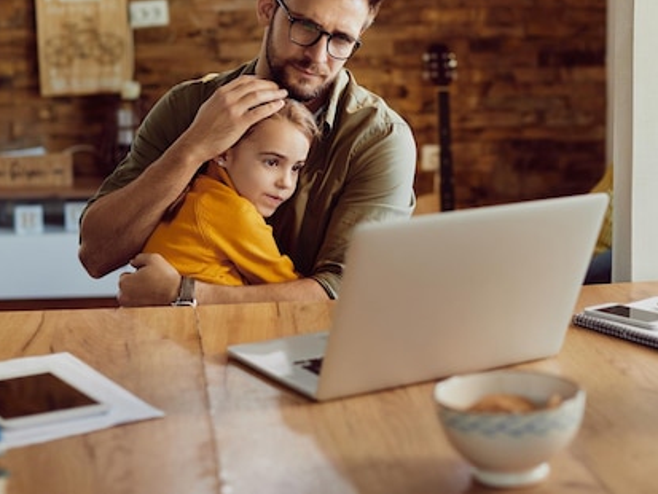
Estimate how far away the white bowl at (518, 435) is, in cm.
136.0
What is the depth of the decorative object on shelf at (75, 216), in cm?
503.9
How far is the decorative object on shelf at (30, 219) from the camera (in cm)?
503.9
